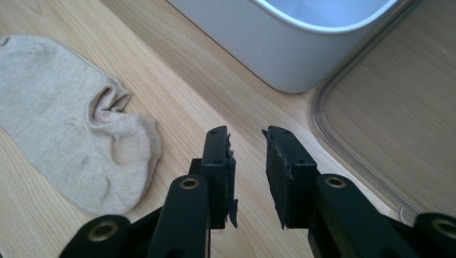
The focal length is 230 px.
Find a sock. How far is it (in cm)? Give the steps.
Location: (69, 124)
Opposite edges: (29, 161), (112, 77)
Apparent span = √((112 - 29)² + (161 - 77)²) = 118 px
Actual span ≈ 9.0 cm
Distance from the camera = focal length · actual span / apparent span = 230 · 9.0 / 118 = 17.5 cm
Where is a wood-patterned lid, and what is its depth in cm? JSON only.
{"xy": [397, 108], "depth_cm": 18.3}
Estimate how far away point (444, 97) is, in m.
0.18
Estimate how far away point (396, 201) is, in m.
0.16
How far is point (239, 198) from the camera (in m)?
0.17
